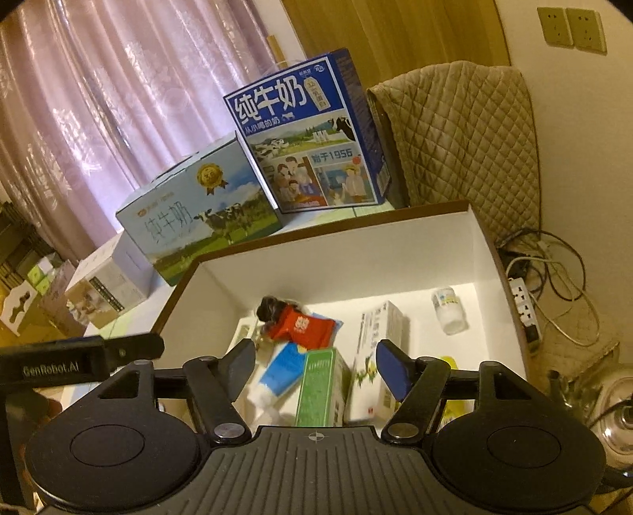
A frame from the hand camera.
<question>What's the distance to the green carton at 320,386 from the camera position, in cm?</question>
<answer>24.1 centimetres</answer>
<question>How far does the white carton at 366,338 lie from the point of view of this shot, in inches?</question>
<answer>11.4 inches</answer>
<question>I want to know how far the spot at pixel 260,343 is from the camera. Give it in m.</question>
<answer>0.356 metres</answer>
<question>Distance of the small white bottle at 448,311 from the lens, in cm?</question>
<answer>28.1 centimetres</answer>
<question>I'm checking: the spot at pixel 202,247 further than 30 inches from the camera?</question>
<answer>nope</answer>
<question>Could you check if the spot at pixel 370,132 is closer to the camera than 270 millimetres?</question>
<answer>nope</answer>
